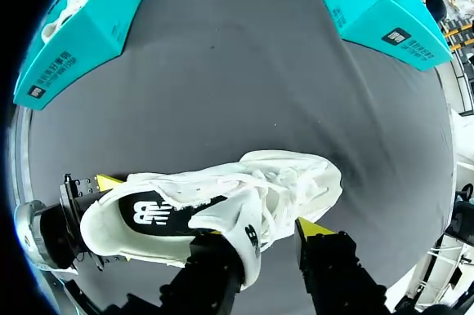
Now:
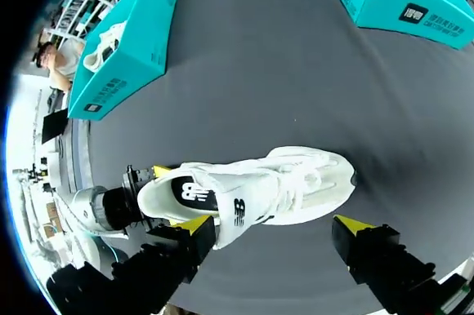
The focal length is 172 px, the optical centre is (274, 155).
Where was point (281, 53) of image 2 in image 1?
[265, 48]
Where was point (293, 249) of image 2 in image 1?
[274, 263]
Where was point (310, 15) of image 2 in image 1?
[297, 16]
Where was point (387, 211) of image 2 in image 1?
[358, 212]
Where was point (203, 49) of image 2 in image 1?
[175, 30]
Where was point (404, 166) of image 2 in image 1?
[375, 171]
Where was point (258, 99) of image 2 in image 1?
[235, 95]
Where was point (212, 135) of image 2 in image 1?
[175, 134]
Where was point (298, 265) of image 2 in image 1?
[280, 279]
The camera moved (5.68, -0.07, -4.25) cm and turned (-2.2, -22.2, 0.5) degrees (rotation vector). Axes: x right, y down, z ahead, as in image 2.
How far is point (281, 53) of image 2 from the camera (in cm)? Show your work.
In image 1: (265, 48)
Lens distortion: too large to triangulate
Depth ≈ 24.8 cm
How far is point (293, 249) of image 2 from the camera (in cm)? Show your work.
In image 1: (274, 263)
Lens distortion: too large to triangulate
Depth ≈ 26.3 cm
